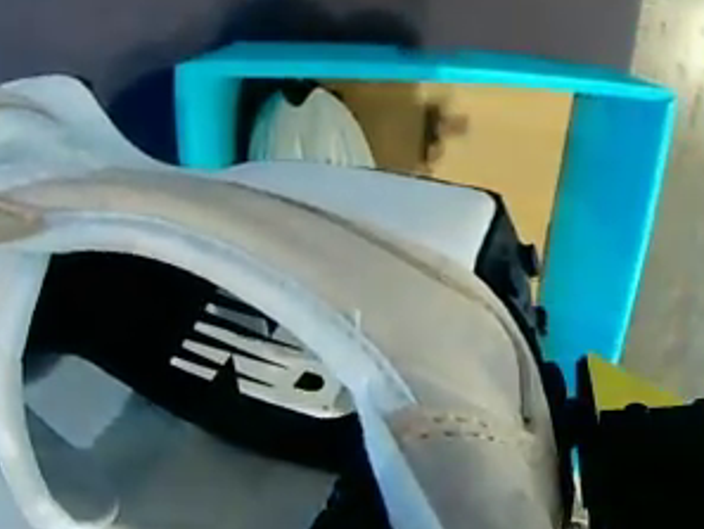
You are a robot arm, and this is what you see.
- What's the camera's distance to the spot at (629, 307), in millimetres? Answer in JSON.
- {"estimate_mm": 322}
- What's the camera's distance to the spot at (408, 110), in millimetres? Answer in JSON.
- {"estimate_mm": 389}
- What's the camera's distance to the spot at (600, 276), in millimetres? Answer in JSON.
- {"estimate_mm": 353}
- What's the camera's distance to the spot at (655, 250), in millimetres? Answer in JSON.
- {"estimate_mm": 1353}
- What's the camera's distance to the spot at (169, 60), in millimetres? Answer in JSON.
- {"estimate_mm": 385}
